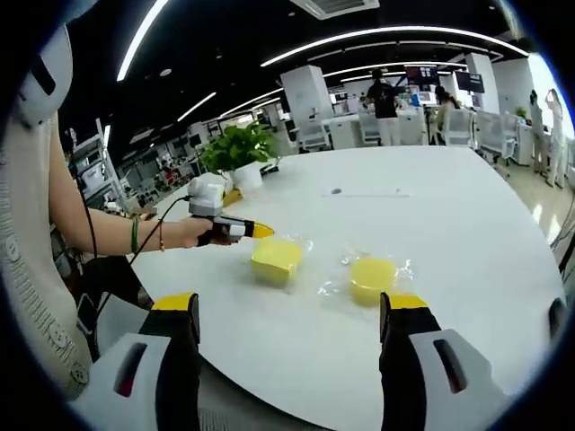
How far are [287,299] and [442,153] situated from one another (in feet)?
3.133

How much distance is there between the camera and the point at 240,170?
0.822m

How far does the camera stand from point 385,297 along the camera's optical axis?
0.303 ft

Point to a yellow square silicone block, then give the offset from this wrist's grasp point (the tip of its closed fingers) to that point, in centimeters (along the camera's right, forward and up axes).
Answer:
(276, 257), offset (-3.6, 24.1, -3.3)

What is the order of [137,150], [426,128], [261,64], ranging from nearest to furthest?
[426,128] < [261,64] < [137,150]

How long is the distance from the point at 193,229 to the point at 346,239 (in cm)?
33.0

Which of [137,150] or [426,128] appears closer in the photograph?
[426,128]

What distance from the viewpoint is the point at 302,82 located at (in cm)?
475.6

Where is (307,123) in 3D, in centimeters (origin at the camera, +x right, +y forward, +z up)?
(36.1, 335.3, 171.1)

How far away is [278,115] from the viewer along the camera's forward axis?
5.345 meters

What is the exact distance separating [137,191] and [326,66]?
7.312 metres

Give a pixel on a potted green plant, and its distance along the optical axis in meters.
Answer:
[238, 153], 0.736 meters

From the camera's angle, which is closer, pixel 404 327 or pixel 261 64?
pixel 404 327

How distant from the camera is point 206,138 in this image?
18.045 ft

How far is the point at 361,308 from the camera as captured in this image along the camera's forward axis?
25.9 centimetres

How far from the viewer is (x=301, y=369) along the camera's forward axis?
198 millimetres

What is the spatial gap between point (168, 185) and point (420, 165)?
633.5 centimetres

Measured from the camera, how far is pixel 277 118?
5375 millimetres

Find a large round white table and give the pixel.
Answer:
[467, 233]

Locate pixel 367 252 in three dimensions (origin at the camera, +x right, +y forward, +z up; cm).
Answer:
(16.1, 35.9, -8.2)

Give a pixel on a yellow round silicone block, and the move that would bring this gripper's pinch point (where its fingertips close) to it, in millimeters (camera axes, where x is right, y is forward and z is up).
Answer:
(373, 275), offset (120, 135, -42)
